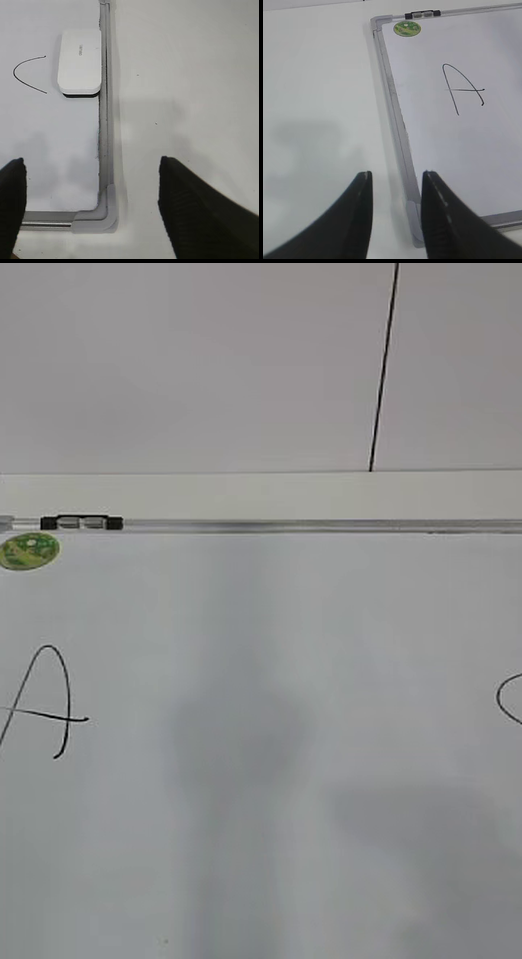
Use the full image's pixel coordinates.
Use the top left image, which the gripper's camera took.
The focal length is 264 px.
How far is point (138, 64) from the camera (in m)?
0.433
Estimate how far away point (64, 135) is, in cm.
34.5
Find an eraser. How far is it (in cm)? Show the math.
Location: (79, 63)
Edge pixels: (58, 63), (102, 63)
Span in the image = 102 - 58 = 44 px
Real span ~ 6.4 cm
Distance = focal length * real span / span in the image = 264 * 6.4 / 44 = 38.4 cm
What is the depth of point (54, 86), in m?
0.393
